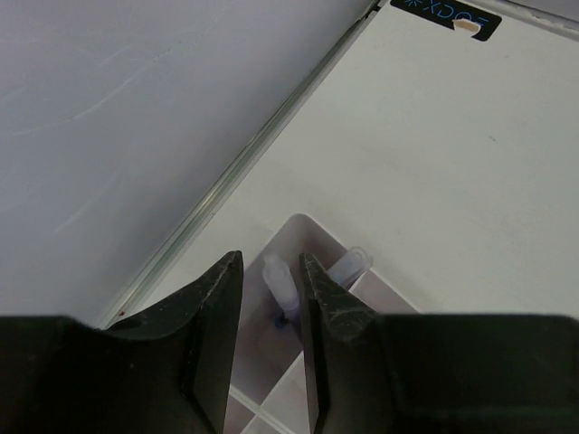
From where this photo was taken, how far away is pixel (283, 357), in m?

That's 0.295 m.

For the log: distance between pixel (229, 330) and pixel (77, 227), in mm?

Estimated: 231 mm.

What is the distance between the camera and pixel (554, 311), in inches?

Depth: 10.6 in.

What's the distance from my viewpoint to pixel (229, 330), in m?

The camera is 0.111 m from pixel (229, 330).

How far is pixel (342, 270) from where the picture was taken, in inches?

The depth is 7.8 in.

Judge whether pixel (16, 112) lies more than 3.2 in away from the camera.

Yes

